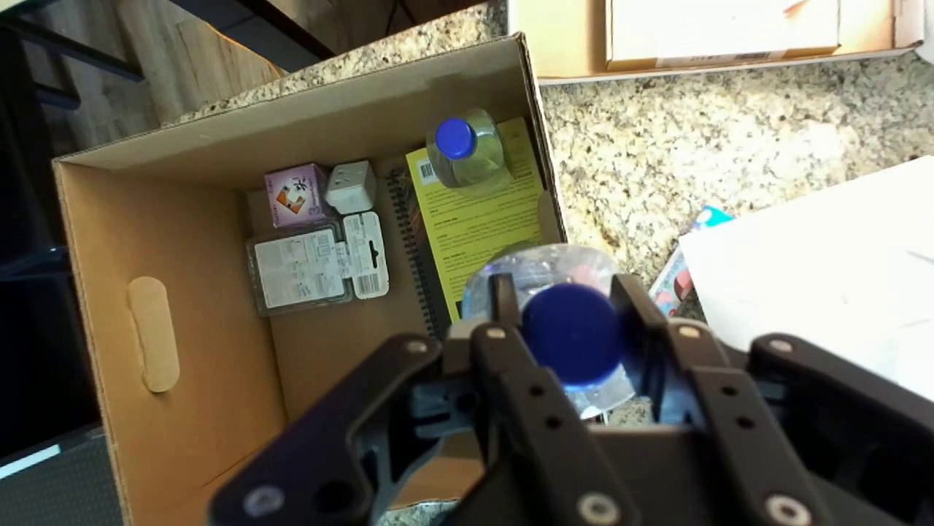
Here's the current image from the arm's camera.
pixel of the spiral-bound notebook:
<475, 230>
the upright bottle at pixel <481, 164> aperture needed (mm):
63
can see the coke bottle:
no
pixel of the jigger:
not in the image
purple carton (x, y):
<295, 196>
